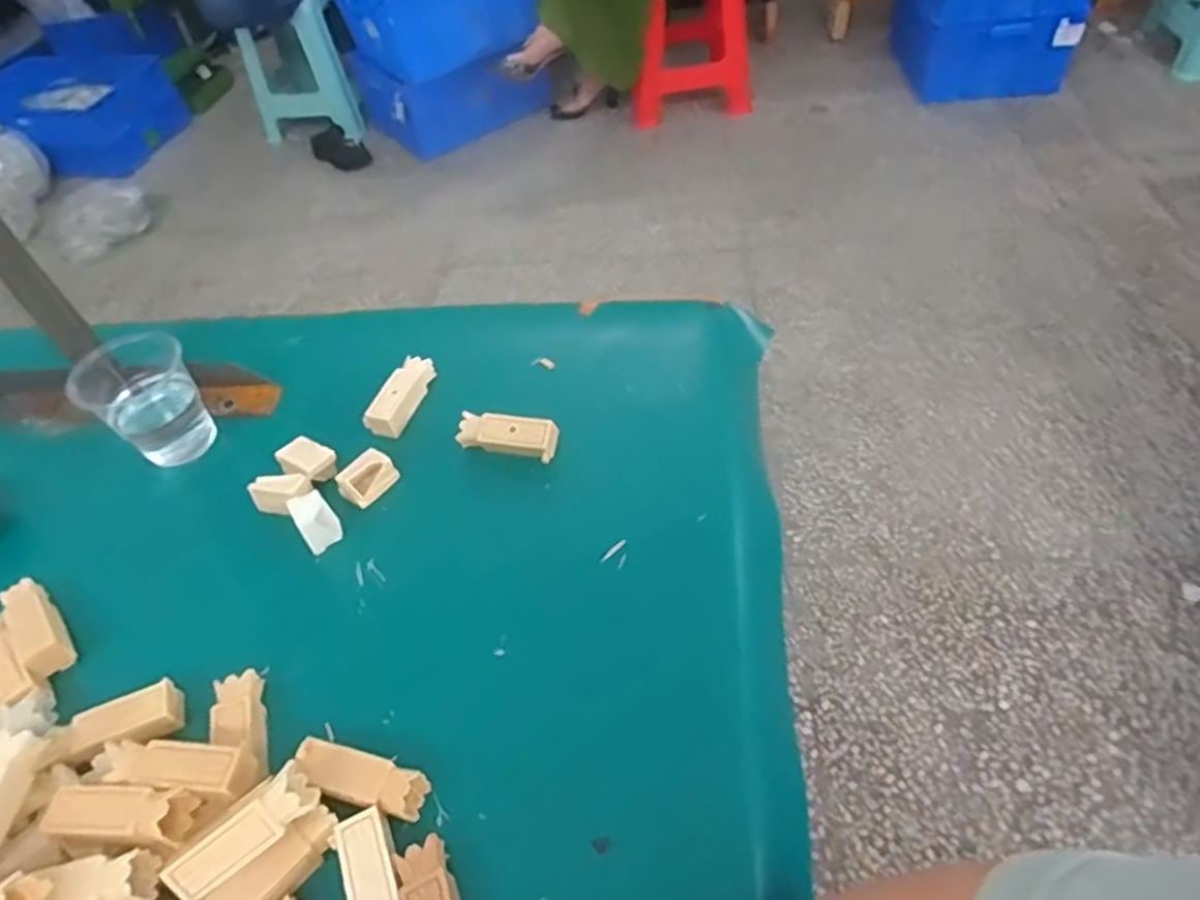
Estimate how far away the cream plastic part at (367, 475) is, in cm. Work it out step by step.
Edges: (344, 498), (391, 458)
Actual span: about 3.9 cm
Apparent span = sqrt((391 - 344)^2 + (498 - 458)^2) = 62 px
Focal length: about 750 px
Depth = focal length * actual span / apparent span = 750 * 3.9 / 62 = 47.2 cm
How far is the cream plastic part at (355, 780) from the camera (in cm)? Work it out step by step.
Edges: (294, 757), (425, 798)
Actual span: about 6.4 cm
Apparent span = sqrt((425 - 294)^2 + (798 - 757)^2) = 137 px
Depth = focal length * actual span / apparent span = 750 * 6.4 / 137 = 35.0 cm
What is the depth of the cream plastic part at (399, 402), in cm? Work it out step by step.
Edges: (428, 357), (377, 436)
Actual span: about 6.5 cm
Apparent span = sqrt((428 - 377)^2 + (436 - 357)^2) = 94 px
Depth = focal length * actual span / apparent span = 750 * 6.5 / 94 = 51.9 cm
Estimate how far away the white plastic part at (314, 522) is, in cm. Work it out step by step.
Edges: (292, 497), (326, 550)
Actual span: about 3.8 cm
Apparent span = sqrt((326 - 292)^2 + (550 - 497)^2) = 63 px
Depth = focal length * actual span / apparent span = 750 * 3.8 / 63 = 45.2 cm
